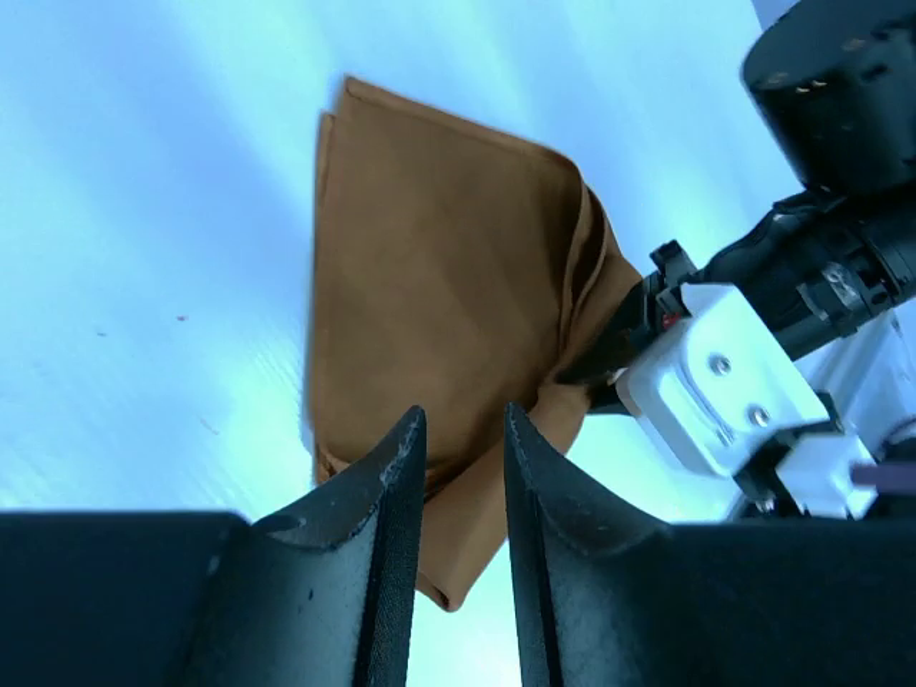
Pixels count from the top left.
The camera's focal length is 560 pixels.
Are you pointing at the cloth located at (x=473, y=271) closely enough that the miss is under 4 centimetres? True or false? false
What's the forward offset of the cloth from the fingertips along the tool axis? 15 centimetres
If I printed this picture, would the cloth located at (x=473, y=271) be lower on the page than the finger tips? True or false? false
